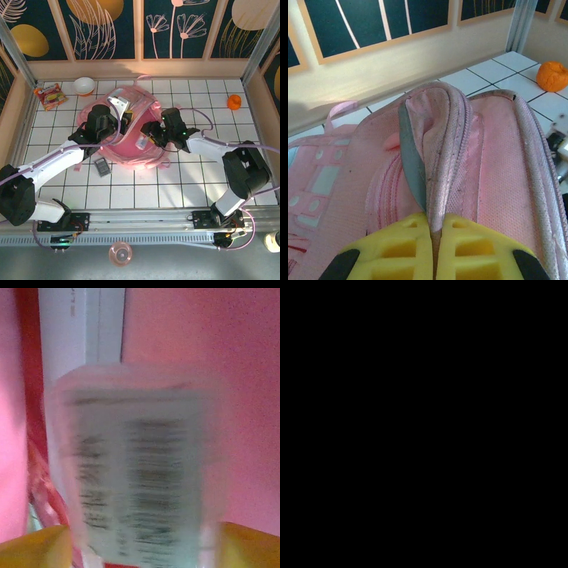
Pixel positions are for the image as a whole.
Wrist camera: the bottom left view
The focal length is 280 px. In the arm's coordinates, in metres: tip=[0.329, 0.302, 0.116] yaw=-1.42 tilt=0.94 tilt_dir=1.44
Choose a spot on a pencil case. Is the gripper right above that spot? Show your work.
Pencil case: pixel (134, 454)
Spot straight below the gripper: (140, 539)
Offset right in the picture ≈ 0.007 m, after correcting for the viewing angle (in raw pixels, the point is left of the landing spot)
Offset up in the picture ≈ 0.032 m
Picture right, in the arm's axes = (cos(yaw), sin(yaw)) = (cos(-1.42), sin(-1.42)) = (0.150, -0.989)
Picture up, in the arm's axes = (-sin(yaw), cos(yaw)) = (0.989, 0.150)
Move = offset right × picture right + offset up × picture up = 0.007 × (0.150, -0.989) + 0.032 × (0.989, 0.150) = (0.033, -0.002) m
New position = tip + move = (0.329, 0.302) + (0.033, -0.002) = (0.362, 0.300) m
Distance to move = √(0.033² + (-0.002)²) = 0.033 m
Lined up (within 0.02 m)? 0.033 ≥ 0.02, so no
